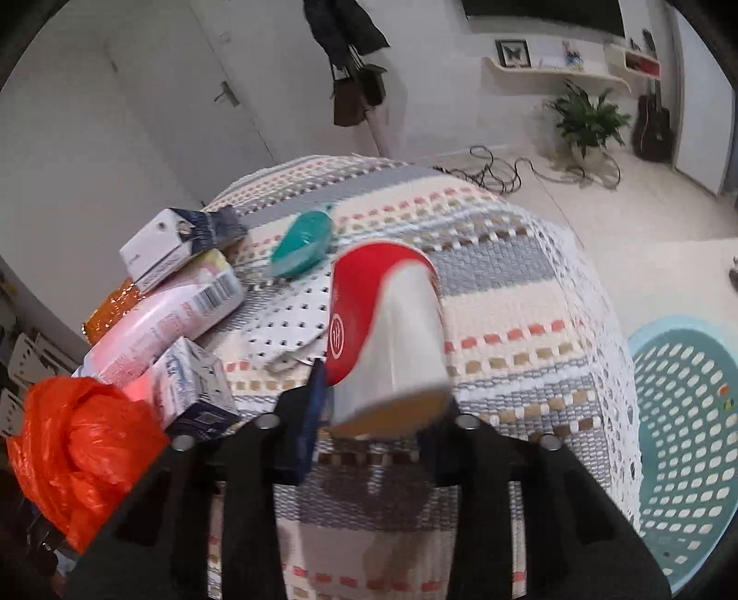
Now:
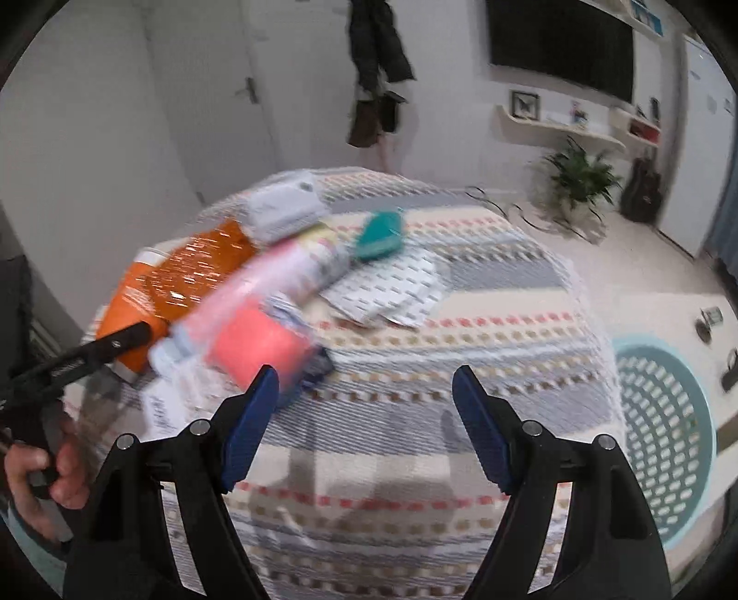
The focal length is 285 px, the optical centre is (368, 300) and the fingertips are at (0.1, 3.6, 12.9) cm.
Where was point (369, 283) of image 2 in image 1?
[274, 316]
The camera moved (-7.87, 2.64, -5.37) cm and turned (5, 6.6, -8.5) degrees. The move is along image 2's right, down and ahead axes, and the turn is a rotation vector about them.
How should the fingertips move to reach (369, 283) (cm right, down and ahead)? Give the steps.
Match in image 1: (274, 316)
Lens distortion: small
With the camera's turn undone = (274, 316) rotated by (-5, -6.6, 8.5) degrees = (232, 325)
Shift in x = 232 - 369 = -137 px
Pixels from centre = 232 - 368 = -136 px
Depth = (focal length * move right - pixels from centre * move ahead) / shift = (285 * (-7.87) - (-136) * (-5.37)) / (-137) = (-2242.95 - 730.32) / (-137) = -2973.27 / (-137) = 21.7 cm
Right of the camera = (x - centre x) * depth / focal length = (369 - 368) * 21.7 / 285 = 0.1 cm
Down from the camera = (y - centre y) * depth / focal length = (283 - 300) * 21.7 / 285 = -1.3 cm
From the fingertips = (right, down, depth) - fingertips = (0.1, -1.3, 21.7) - (0.1, 3.6, 12.9) = (0.0, -4.9, 8.8) cm
Is that point where the fingertips would close? no
